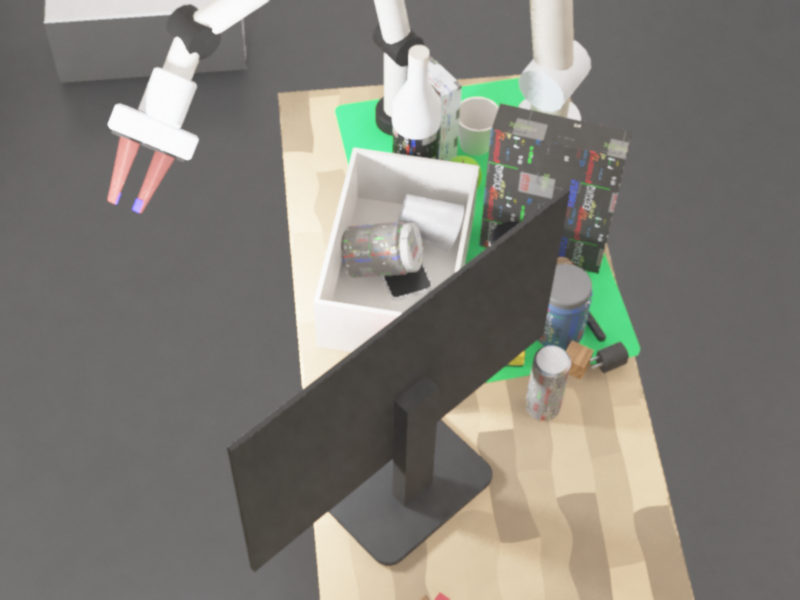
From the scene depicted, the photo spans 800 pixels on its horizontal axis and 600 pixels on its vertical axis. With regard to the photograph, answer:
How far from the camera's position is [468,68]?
3.56 meters

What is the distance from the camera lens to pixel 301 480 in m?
1.66

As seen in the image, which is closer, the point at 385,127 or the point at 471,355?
the point at 471,355

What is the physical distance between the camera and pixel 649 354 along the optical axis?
10.064 feet

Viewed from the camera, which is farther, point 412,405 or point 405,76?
point 405,76

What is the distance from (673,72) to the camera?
355.9cm

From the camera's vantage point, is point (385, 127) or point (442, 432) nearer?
point (442, 432)

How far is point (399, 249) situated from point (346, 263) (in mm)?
88

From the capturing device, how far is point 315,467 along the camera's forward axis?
166.1 centimetres

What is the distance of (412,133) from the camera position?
2.10 m

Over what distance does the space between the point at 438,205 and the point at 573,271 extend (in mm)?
254

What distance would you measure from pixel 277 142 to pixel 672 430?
1218 millimetres

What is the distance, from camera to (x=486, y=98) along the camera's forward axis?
2362 mm

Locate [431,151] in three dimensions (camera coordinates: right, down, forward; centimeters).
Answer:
(5.0, -23.6, 214.8)

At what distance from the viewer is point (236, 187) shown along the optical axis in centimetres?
332.3

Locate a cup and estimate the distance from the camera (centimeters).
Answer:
(433,220), 211.2 centimeters

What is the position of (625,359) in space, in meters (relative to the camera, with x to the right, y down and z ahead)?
(0.339, 0.090, 2.036)

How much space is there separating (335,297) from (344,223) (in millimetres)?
117
